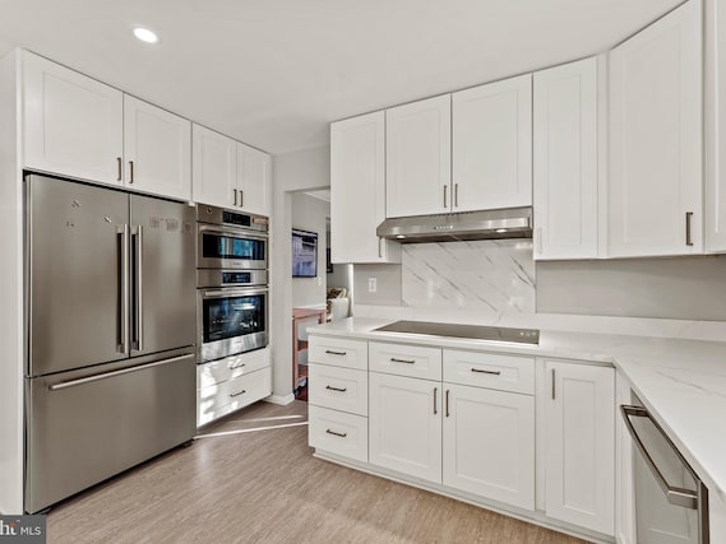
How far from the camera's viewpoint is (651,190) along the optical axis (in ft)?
5.64

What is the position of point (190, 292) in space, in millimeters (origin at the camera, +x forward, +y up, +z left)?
(2731, -155, 1307)

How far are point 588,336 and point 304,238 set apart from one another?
3.41m

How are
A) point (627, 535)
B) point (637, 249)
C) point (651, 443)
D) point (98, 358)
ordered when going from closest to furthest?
point (651, 443)
point (627, 535)
point (637, 249)
point (98, 358)

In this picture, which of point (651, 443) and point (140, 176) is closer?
point (651, 443)

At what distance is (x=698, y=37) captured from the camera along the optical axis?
151 centimetres

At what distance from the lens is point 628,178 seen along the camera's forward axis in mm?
1810

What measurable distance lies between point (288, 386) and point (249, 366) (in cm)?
52

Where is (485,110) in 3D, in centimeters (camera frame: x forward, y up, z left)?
(222, 101, -76)

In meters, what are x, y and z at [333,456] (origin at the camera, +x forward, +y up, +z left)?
(2.51, -1.29, 0.20)

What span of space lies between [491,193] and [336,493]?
2058mm

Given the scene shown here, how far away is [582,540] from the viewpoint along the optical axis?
174 centimetres

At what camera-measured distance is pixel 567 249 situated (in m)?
2.04

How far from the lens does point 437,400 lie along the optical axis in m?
2.06

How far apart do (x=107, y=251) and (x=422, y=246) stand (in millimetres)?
2108

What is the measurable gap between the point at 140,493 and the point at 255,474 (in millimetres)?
656

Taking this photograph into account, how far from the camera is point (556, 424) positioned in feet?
5.79

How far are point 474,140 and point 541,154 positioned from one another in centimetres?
41

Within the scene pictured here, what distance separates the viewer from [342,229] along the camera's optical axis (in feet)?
9.07

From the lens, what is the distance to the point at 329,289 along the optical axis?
6154 millimetres

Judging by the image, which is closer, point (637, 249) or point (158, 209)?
point (637, 249)

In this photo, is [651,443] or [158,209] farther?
[158,209]

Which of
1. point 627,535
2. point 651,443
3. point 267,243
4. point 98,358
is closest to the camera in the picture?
point 651,443
